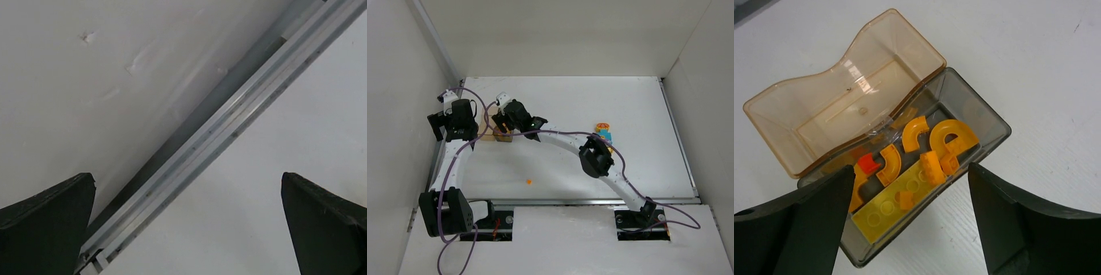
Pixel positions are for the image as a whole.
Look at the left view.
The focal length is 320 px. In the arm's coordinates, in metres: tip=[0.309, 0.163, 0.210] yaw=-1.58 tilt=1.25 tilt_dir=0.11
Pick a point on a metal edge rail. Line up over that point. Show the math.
Metal edge rail: at (258, 110)
Going straight down, the gripper lands at: (253, 219)
Gap right in the picture ≈ 0.014 m
Gap up in the picture ≈ 0.123 m
Picture right, in the arm's axes = (cos(yaw), sin(yaw)) = (cos(-1.58), sin(-1.58)) = (-0.009, -1.000)
Picture up, in the arm's axes = (-sin(yaw), cos(yaw)) = (1.000, -0.009)
Move = gap right * picture right + gap up * picture up = 0.014 * (-0.009, -1.000) + 0.123 * (1.000, -0.009) = (0.123, -0.015) m
Goal = tip + move = (0.309, 0.163) + (0.123, -0.015) = (0.432, 0.148) m
Length of the move = sqrt(0.123^2 + (-0.015)^2) = 0.124 m
Lined up to begin with (within 0.02 m)? 0.124 >= 0.02, so no
